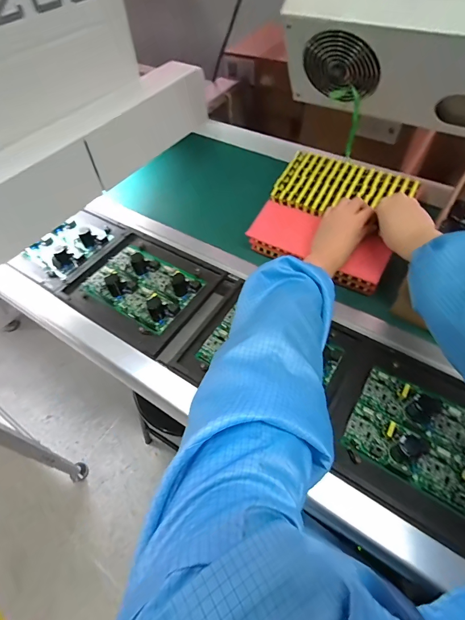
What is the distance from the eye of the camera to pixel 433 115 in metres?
0.476

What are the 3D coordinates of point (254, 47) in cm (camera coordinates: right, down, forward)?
(5.7, -68.2, 85.5)

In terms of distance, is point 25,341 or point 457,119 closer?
point 457,119

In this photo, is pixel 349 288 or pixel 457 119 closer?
pixel 457 119

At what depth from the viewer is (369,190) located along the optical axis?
639mm

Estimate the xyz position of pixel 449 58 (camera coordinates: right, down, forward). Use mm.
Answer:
(263, -304, 398)

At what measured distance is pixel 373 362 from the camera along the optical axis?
56.2 cm

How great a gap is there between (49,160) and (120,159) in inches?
5.90

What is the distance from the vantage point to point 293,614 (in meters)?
0.167

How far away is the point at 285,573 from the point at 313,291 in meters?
0.302

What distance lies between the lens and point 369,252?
59.4 centimetres

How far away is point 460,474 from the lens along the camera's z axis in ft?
1.486

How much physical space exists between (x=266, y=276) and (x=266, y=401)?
0.779 feet

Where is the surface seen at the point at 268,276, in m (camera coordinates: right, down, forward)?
(0.049, -0.046, 0.457)

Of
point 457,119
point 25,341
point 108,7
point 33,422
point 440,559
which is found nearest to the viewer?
point 440,559

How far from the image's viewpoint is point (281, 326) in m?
0.342

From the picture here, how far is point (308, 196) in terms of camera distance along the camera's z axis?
2.148 feet

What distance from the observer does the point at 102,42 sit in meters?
0.614

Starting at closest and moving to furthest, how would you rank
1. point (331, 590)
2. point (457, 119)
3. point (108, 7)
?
1. point (331, 590)
2. point (457, 119)
3. point (108, 7)

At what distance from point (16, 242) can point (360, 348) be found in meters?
0.651

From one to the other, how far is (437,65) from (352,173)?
241 millimetres

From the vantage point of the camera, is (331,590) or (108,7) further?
(108,7)

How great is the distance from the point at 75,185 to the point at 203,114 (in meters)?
0.405
